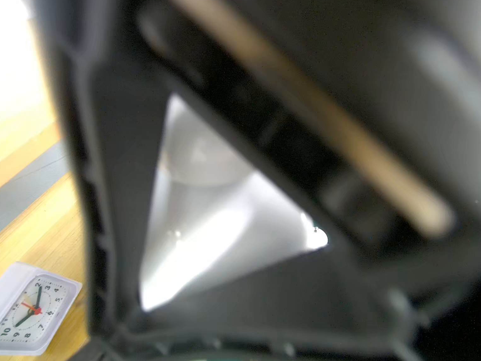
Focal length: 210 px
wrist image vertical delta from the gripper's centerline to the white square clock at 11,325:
Down: 11.4 cm.
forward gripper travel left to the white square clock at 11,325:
4.9 cm.
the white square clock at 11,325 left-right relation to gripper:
Left.
